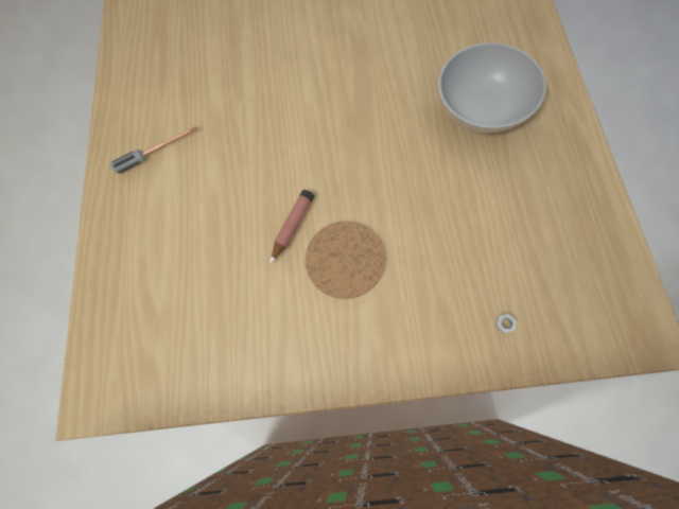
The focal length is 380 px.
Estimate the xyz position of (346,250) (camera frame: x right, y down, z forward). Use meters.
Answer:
(0.009, -0.005, 0.481)

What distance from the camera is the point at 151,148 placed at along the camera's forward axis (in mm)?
549

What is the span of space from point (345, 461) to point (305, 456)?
0.161 meters

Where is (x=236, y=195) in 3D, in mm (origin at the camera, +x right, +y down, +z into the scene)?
(-141, -80, 526)

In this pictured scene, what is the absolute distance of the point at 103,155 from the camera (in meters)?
0.569

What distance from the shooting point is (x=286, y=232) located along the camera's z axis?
48.2cm

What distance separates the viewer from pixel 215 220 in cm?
51.8

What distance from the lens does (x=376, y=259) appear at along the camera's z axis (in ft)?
1.556

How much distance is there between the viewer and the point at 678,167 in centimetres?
137.3

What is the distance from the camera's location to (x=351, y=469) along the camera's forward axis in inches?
29.25

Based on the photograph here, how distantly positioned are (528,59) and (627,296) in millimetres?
314

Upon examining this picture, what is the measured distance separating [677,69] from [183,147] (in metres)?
1.885

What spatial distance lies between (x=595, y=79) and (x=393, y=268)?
157.6 centimetres

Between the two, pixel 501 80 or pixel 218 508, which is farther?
pixel 218 508

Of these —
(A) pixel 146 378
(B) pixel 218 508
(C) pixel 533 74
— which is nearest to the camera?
(A) pixel 146 378

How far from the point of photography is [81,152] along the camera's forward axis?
1.661 meters

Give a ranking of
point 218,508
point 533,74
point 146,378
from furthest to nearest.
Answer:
1. point 218,508
2. point 533,74
3. point 146,378

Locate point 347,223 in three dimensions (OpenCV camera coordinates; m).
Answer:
(0.010, -0.040, 0.493)

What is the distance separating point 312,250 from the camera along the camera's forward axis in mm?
486

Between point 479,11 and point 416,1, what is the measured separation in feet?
0.316

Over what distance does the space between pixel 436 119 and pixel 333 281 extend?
26.8 centimetres

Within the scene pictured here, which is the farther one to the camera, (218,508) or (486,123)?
(218,508)

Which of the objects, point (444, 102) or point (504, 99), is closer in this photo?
point (444, 102)
